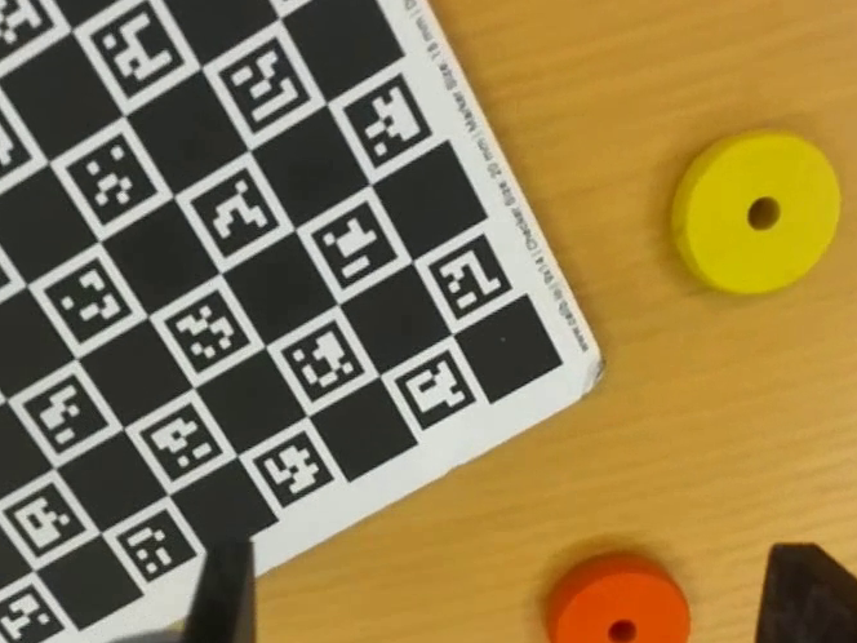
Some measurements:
The breadth of the yellow disc at column 756, row 202 is about 0.04 m.
In camera coordinates, the yellow disc at column 756, row 202 has a depth of 0.22 m.
The orange disc at column 618, row 611 has a depth from the camera of 0.25 m.
The straight-line distance between the yellow disc at column 756, row 202 and the orange disc at column 618, row 611 is 0.11 m.
